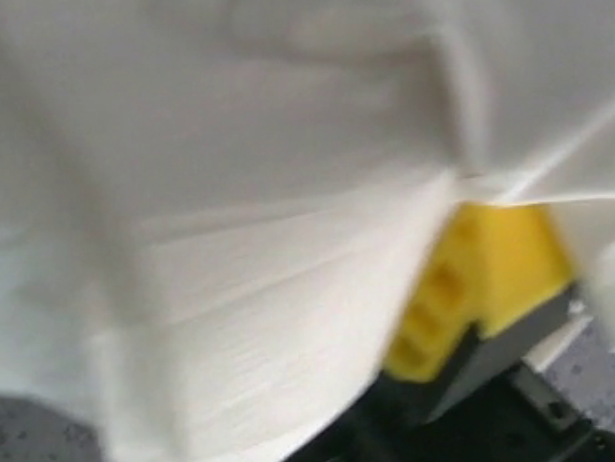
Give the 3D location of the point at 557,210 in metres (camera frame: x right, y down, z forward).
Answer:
(0.060, -0.005, 0.178)

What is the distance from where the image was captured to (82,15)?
0.519 ft

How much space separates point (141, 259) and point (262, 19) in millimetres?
68

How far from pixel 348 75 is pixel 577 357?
819mm

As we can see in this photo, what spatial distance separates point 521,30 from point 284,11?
0.057 m

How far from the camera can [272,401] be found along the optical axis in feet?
0.494

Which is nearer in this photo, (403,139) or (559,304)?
(403,139)

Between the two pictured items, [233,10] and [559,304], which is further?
[559,304]

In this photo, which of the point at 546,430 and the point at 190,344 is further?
the point at 546,430

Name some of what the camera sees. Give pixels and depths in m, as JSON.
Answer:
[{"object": "napkins", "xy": [339, 122], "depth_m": 0.158}]

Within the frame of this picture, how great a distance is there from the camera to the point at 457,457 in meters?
0.212

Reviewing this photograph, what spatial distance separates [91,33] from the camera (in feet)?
0.512

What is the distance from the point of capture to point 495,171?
15.7cm

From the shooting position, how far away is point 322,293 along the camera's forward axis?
0.150 meters

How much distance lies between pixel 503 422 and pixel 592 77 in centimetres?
10.7

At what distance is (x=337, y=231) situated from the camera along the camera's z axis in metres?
0.148

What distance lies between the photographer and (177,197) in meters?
0.137

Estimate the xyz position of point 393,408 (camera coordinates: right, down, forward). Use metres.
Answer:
(0.024, 0.050, 0.206)
